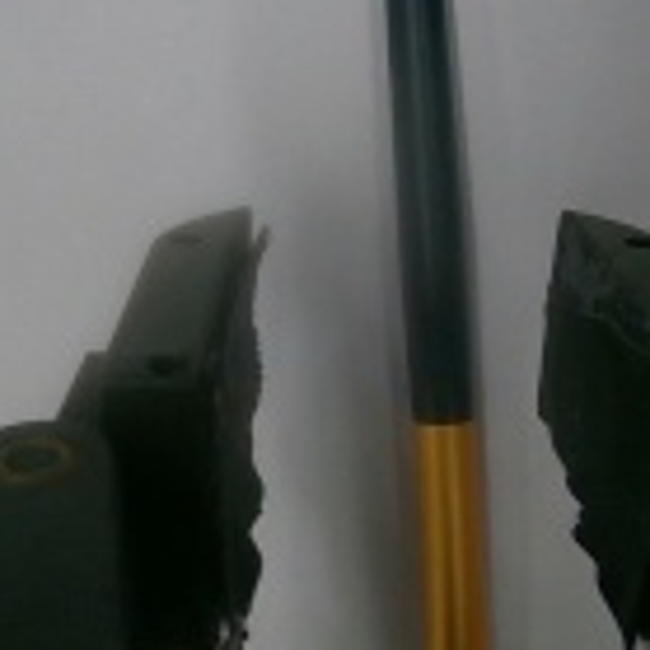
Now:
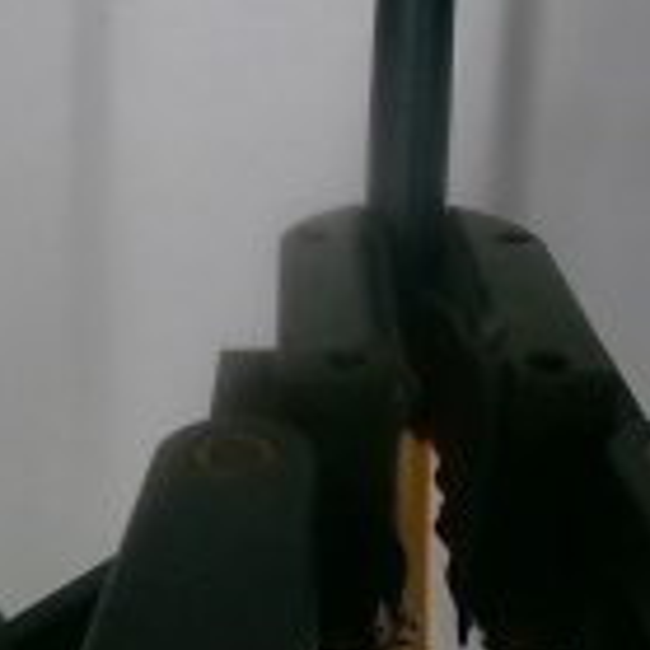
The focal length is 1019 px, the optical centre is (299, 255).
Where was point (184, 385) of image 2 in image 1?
out of view
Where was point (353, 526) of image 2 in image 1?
on the gripper
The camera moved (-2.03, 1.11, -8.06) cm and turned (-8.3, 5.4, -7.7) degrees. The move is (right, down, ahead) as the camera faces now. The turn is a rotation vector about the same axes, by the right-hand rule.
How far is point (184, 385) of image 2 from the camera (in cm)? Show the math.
In image 1: out of view, so can't triangulate
Depth ≈ 21.4 cm
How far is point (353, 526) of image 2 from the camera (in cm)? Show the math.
In image 1: it moves with the camera, so can't triangulate
Depth ≈ 7.9 cm
